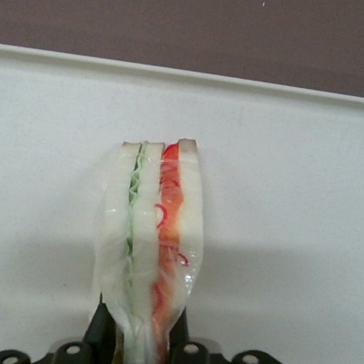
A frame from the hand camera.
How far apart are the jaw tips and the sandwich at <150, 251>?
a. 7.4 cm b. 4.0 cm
b
